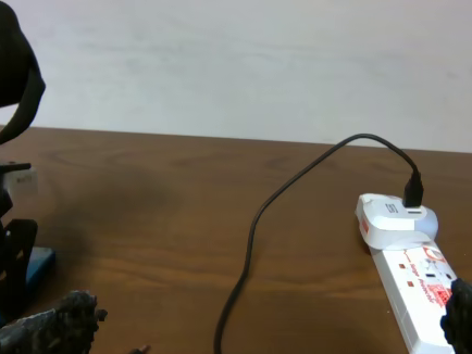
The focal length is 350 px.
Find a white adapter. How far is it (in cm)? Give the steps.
Position in the image: (398, 228)
Endpoints: (384, 285), (447, 264)
Size in pixels = sqrt((447 - 384)^2 + (285 - 264)^2) = 66 px
Physical size ≈ 6.0 cm
Depth = focal length * physical size / size in pixels = 350 * 6.0 / 66 = 31.8 cm
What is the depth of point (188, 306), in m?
0.296
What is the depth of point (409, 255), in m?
0.328
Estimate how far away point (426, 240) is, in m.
0.343
